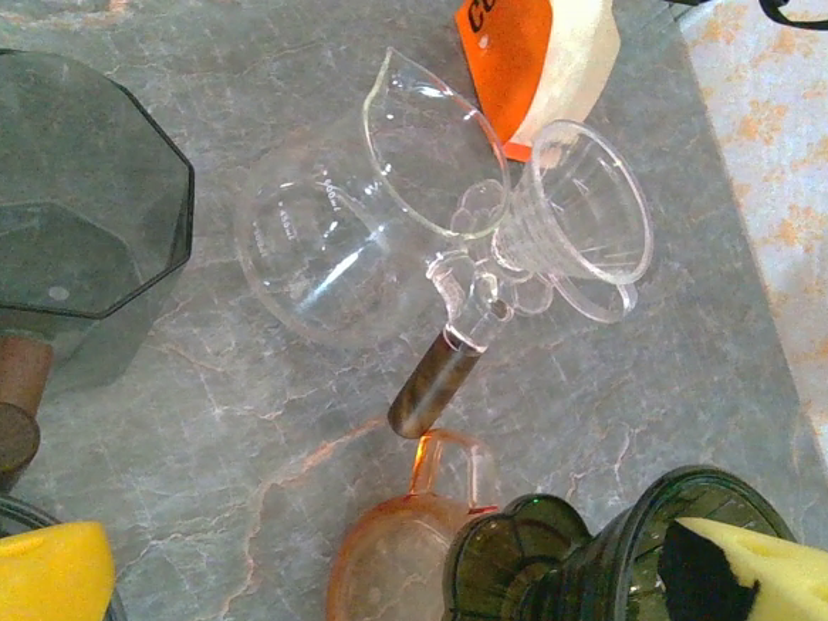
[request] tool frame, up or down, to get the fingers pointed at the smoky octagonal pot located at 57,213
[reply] It's up in the gripper's frame.
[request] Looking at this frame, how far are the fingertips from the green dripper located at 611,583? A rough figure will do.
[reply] Distance is 8 cm.
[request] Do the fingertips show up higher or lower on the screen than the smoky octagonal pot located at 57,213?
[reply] In the camera image, the fingertips appear lower than the smoky octagonal pot located at 57,213.
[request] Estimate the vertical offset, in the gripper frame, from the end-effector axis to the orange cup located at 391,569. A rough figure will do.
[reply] The up/down move of the end effector in its own frame that lines it up with the orange cup located at 391,569 is 15 cm down.
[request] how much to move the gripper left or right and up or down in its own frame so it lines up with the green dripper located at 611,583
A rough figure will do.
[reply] The gripper should go 6 cm to the right and 4 cm down.
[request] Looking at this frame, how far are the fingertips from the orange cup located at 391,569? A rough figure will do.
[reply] Distance is 20 cm.
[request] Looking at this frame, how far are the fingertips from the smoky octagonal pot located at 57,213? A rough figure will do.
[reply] Distance is 13 cm.
